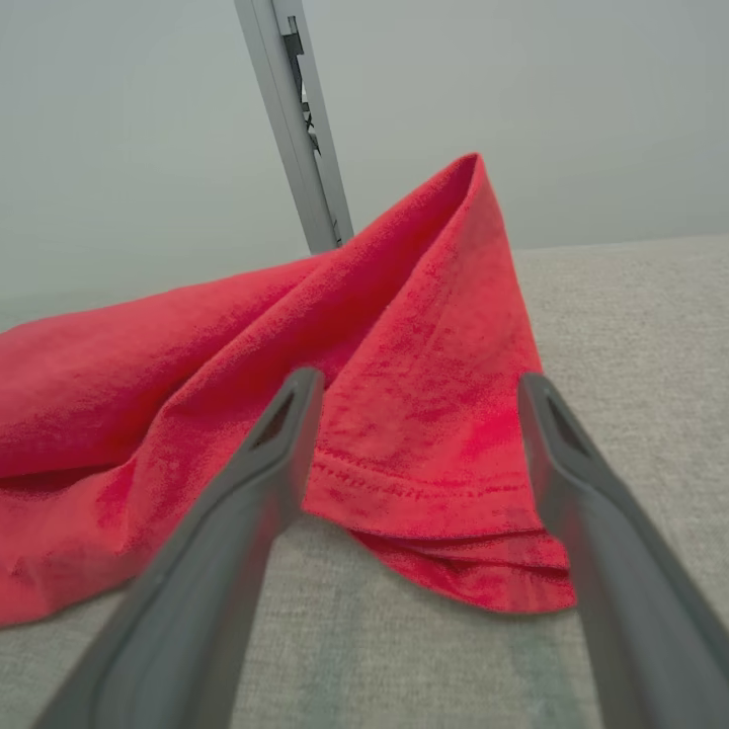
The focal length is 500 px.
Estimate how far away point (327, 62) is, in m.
0.51
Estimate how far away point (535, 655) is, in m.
0.12
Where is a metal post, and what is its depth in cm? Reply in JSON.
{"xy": [296, 123], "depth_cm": 56.1}
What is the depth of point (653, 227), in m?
0.57
